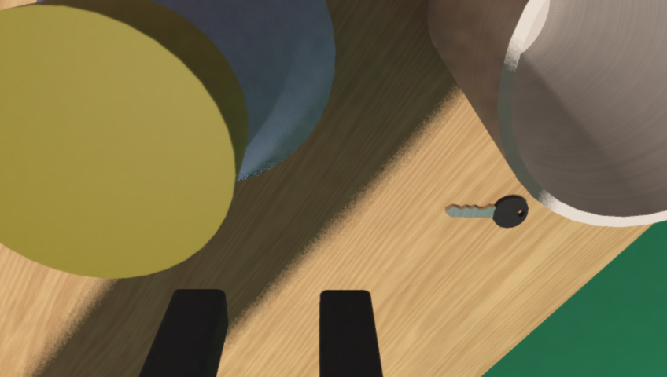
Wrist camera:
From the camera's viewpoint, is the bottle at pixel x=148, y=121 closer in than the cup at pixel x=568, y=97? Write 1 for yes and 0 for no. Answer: 1
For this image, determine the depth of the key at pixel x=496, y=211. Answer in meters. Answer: 0.241 m.
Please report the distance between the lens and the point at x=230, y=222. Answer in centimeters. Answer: 23.9 cm.
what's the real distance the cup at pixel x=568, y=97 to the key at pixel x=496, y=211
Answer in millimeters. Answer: 89 mm.
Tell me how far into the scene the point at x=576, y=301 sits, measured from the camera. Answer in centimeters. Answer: 61.7 cm.
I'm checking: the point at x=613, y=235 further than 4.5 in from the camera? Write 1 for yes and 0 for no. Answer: 1
